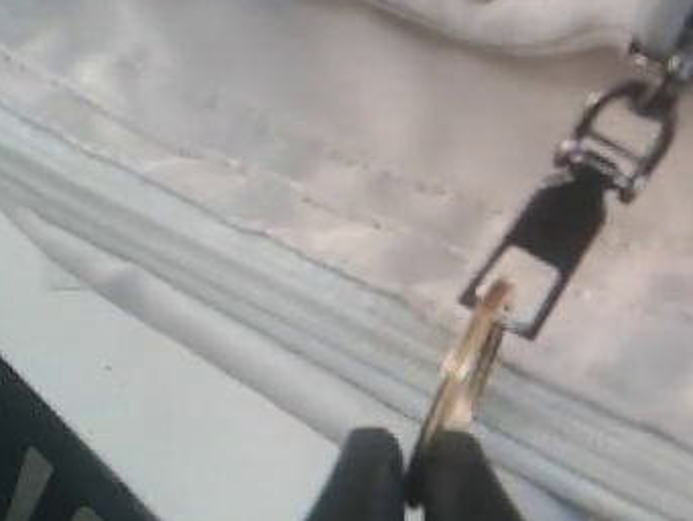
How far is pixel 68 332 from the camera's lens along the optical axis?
1.100ft

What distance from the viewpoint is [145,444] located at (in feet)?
0.985

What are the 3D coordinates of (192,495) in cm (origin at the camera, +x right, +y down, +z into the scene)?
(-4.3, 6.6, 28.5)

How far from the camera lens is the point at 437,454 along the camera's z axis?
0.108 metres

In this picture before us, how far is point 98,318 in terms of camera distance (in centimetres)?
32.9

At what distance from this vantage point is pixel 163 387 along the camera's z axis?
30.2 cm

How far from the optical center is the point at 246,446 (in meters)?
0.277

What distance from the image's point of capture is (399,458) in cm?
10.9

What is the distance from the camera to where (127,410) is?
12.14 inches

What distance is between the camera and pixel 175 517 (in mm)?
288
